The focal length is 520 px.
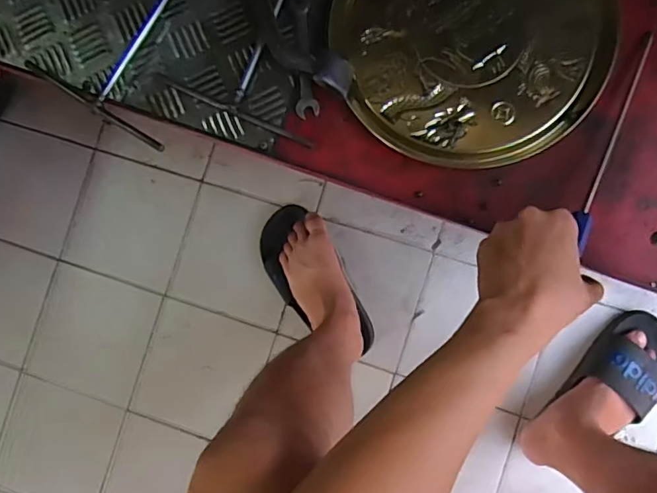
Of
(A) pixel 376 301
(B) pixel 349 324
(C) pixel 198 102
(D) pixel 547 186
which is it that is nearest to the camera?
(D) pixel 547 186

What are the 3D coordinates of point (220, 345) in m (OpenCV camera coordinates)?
(-0.178, 0.164, 0.851)

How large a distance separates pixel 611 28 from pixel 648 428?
22.59 inches

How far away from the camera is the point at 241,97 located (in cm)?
52.9

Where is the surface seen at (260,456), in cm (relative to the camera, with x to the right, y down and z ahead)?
(-4.0, 12.5, 30.2)

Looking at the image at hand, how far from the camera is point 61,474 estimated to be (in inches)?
33.09

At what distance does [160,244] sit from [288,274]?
244 mm

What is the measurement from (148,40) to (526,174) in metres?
0.41

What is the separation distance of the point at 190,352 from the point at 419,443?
647 millimetres

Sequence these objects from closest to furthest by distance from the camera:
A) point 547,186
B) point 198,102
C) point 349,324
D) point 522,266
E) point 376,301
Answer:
point 522,266, point 547,186, point 198,102, point 349,324, point 376,301

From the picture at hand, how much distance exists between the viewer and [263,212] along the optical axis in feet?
2.80

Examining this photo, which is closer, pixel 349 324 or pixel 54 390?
pixel 349 324

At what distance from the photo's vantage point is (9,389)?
0.87 metres

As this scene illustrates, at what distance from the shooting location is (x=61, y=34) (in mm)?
570

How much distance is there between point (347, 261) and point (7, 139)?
24.78 inches

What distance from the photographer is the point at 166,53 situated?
1.798 feet

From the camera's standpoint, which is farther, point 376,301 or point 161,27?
point 376,301

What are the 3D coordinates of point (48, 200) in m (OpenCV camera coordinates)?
(-0.484, -0.078, 0.908)

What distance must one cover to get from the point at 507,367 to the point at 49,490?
2.776ft

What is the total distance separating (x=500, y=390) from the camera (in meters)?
0.30

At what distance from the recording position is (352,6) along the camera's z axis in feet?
1.72

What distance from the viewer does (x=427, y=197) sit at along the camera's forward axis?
1.625 feet

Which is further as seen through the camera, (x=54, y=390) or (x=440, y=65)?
(x=54, y=390)
